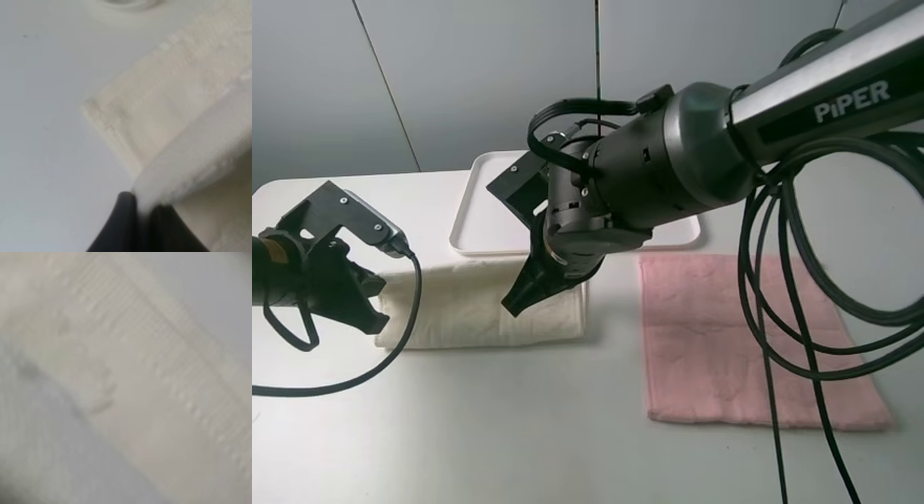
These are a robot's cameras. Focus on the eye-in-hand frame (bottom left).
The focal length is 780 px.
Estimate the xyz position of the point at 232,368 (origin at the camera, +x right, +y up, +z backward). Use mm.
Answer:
(27, 2, -201)

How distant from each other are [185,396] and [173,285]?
2.9 centimetres

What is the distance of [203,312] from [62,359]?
0.04 m

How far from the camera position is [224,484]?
19.5 cm

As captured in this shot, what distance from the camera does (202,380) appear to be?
7.79 inches

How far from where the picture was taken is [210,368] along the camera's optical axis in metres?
0.20

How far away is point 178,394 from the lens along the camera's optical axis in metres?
0.20

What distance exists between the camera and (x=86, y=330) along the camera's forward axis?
19.3 cm

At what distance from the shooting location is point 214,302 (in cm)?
20.7

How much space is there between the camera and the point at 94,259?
19.7 cm

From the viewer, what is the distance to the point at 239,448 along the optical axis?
19.7 centimetres

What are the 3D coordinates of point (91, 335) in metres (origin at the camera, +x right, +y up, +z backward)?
(-0.009, 0.010, -0.193)

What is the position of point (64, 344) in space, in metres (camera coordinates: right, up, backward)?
(-0.015, 0.008, -0.191)

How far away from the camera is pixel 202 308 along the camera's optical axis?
205 millimetres
